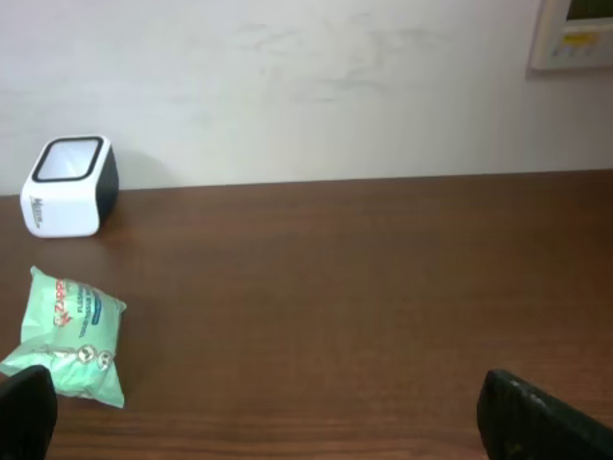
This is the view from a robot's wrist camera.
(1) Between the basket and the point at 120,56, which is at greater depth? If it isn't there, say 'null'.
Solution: null
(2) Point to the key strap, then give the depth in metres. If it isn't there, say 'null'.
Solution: null
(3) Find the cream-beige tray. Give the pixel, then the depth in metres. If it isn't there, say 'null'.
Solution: null
